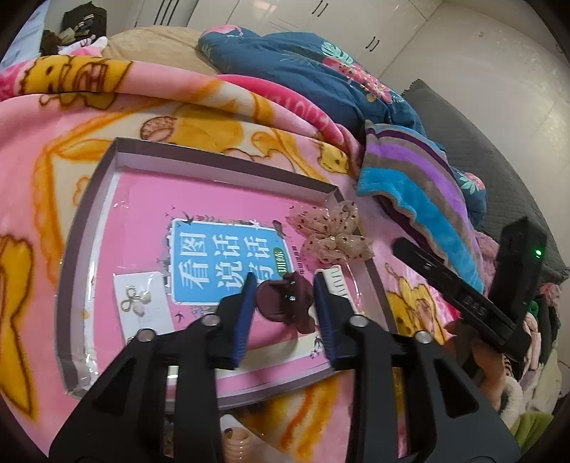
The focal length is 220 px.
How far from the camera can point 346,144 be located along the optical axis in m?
0.471

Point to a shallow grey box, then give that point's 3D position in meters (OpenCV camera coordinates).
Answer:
(213, 155), at (-0.079, -0.079, 0.224)

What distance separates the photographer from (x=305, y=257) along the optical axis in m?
0.250

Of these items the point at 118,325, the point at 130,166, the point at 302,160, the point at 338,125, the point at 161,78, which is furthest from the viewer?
the point at 338,125

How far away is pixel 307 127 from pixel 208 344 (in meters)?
0.446

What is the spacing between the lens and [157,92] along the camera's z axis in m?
0.244

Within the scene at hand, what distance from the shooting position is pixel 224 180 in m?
0.252

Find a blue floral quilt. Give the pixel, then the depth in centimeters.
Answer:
[303, 67], 43.2 centimeters

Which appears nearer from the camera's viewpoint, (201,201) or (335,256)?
(201,201)

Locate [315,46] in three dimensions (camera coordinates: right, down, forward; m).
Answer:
(0.085, -0.510, 0.457)

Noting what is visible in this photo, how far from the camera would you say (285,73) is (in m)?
0.429

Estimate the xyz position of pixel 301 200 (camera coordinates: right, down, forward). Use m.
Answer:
(0.024, -0.038, 0.312)

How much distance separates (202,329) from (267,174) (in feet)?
0.736

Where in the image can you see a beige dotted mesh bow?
[329, 232]

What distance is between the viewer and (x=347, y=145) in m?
0.470

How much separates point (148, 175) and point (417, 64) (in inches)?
118.73

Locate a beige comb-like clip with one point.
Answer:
(236, 442)

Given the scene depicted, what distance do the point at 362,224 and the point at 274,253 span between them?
0.196 meters

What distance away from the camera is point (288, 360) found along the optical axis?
0.553 ft

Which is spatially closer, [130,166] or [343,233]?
[130,166]

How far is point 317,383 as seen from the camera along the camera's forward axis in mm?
166
